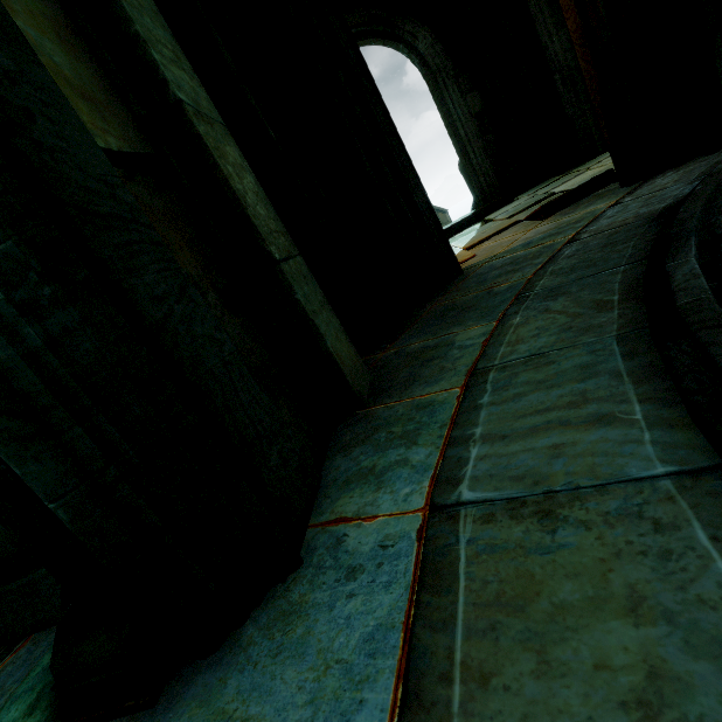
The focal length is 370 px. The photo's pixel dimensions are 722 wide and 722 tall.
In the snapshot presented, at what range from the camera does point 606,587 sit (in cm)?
72

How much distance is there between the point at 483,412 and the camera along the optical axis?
57.2 inches

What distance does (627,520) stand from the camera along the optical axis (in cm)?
80

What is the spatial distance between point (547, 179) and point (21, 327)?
29.7 feet

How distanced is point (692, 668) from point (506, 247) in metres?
4.00

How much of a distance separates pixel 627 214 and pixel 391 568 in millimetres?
3087

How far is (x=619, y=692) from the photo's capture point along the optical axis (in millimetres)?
582

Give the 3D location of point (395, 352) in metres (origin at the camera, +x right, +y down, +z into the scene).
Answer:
(0.25, -0.07, 2.74)

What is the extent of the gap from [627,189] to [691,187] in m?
1.00

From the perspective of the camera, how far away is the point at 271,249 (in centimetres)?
188

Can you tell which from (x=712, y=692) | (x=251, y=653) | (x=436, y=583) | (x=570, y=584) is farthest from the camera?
(x=251, y=653)

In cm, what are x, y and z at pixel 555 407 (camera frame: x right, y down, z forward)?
(66, 15, 126)

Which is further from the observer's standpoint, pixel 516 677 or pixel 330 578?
pixel 330 578

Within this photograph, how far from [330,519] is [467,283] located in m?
2.71

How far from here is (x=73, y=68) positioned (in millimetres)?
1367

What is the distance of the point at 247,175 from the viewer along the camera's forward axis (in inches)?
81.1

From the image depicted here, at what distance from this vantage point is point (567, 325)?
173 cm

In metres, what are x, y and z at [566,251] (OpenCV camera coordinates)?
(1.52, -0.81, 2.76)

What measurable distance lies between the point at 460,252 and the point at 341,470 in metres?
4.24

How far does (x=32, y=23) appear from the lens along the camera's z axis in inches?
49.9

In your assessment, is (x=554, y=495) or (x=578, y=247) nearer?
(x=554, y=495)

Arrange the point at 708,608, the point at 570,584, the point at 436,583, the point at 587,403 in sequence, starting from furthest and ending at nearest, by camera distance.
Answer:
the point at 587,403
the point at 436,583
the point at 570,584
the point at 708,608

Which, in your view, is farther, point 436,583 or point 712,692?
point 436,583
